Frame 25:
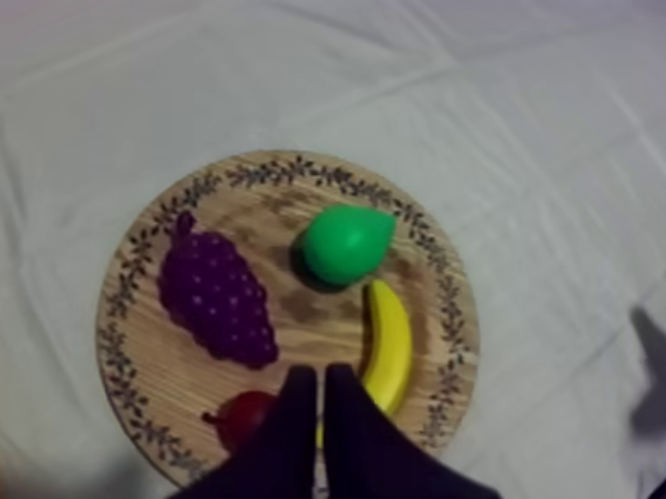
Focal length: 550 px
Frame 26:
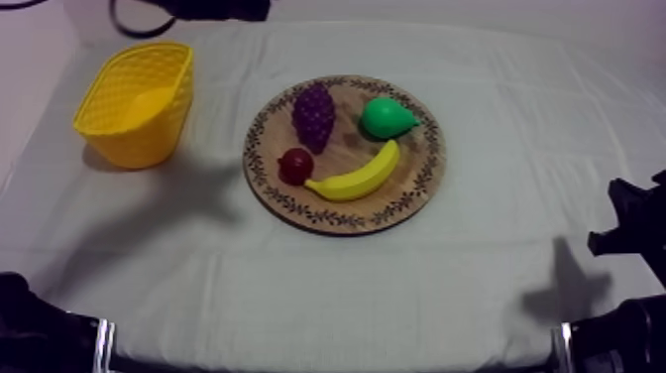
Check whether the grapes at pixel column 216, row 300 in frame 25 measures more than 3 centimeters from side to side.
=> Yes
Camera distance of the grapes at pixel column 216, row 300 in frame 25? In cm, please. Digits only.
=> 40.4
